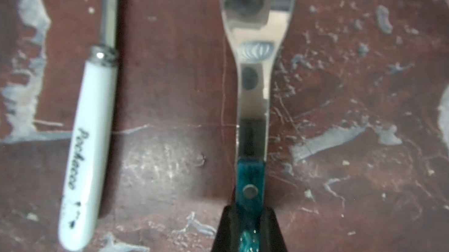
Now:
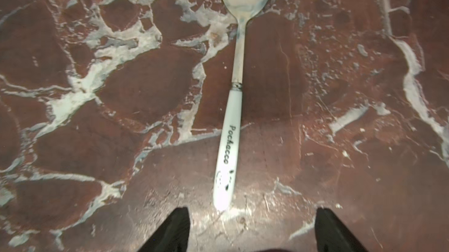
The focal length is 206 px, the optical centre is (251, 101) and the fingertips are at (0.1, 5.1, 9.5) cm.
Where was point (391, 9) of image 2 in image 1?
out of view
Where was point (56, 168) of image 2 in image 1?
out of view
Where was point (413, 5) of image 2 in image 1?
out of view
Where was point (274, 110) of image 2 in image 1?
[191, 110]
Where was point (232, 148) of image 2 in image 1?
[82, 167]
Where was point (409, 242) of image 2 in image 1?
out of view
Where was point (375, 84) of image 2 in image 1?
[389, 92]
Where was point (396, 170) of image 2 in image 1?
[382, 224]
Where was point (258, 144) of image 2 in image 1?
[161, 161]
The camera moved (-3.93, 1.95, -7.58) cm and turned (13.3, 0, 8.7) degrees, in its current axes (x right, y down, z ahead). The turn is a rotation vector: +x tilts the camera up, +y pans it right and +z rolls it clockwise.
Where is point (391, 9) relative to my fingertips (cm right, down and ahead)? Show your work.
Same point in image 1: out of view, so can't triangulate
Depth by eye ≈ 15.7 cm
Right of the camera ≈ 10.7 cm
Down from the camera ≈ -6.5 cm
From the fingertips = (right, down, depth) - fingertips = (10.7, -6.5, 15.7) - (0.1, 5.1, 9.5) = (10.6, -11.6, 6.2) cm
Is that point where the fingertips would close? no
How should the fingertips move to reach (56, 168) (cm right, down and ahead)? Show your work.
Same point in image 1: out of view, so can't triangulate
Depth by eye ≈ 14.8 cm
Right of the camera ≈ -14.0 cm
Down from the camera ≈ 4.5 cm
From the fingertips = (right, down, depth) - fingertips = (-14.0, 4.5, 14.8) - (0.1, 5.1, 9.5) = (-14.1, -0.6, 5.3) cm
Is that point where the fingertips would close? no
